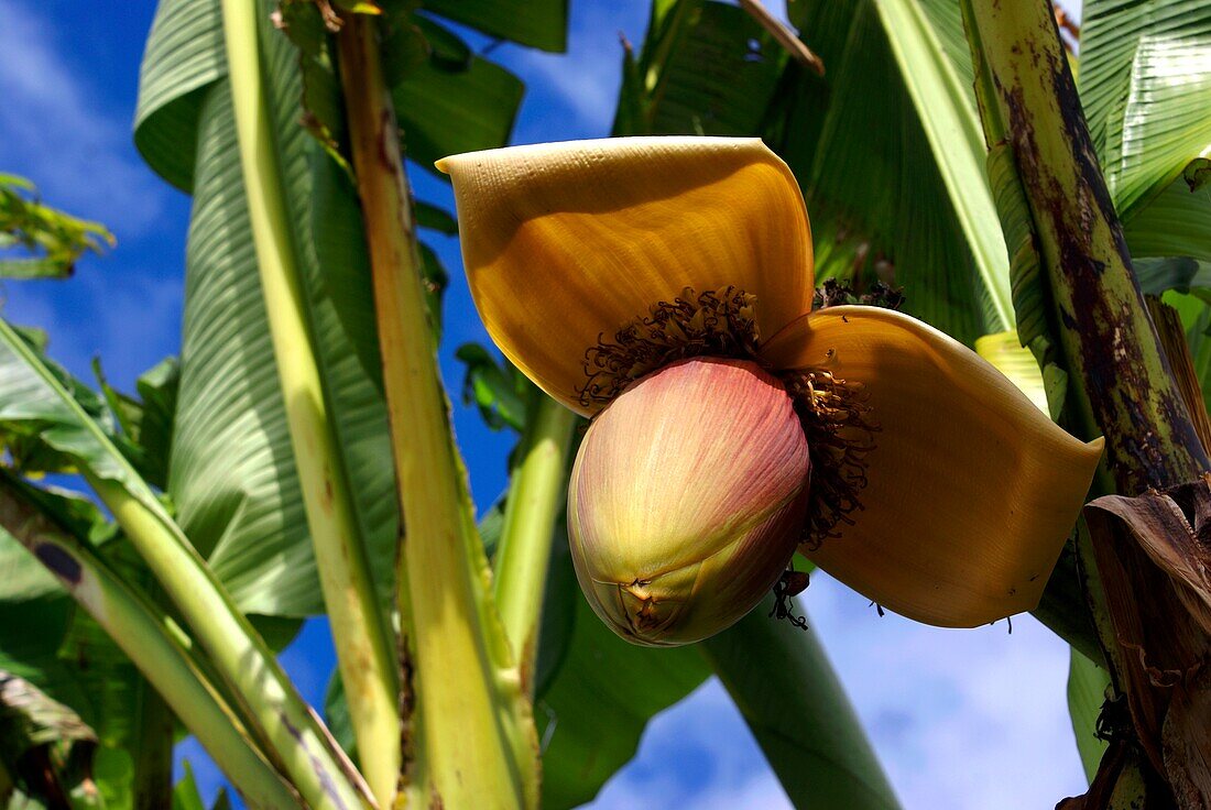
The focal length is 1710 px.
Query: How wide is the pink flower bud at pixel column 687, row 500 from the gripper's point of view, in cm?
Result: 10.3 centimetres
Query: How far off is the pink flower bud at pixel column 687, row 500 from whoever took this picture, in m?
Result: 0.576 metres
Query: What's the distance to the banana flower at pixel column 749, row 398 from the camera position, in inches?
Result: 24.2 inches
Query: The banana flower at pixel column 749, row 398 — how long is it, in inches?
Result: 10.6 inches
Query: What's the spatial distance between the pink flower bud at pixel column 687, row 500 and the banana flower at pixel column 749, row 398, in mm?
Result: 57 millimetres
